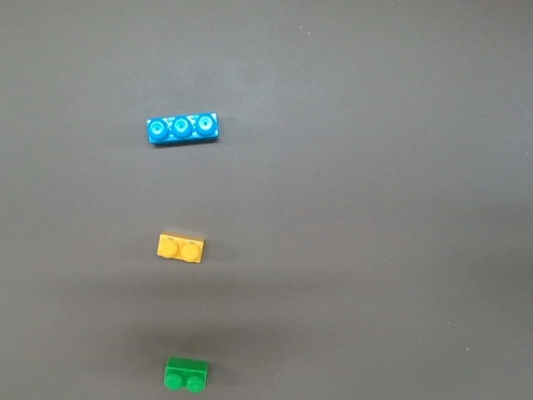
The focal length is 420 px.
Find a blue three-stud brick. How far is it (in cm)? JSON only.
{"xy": [191, 127], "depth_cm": 55.4}
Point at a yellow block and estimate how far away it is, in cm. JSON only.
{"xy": [175, 246], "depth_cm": 59.2}
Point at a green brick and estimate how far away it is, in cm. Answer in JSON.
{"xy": [187, 373], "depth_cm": 62.8}
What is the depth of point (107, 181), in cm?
61.0
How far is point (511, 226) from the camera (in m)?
0.618
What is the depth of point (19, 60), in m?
0.576
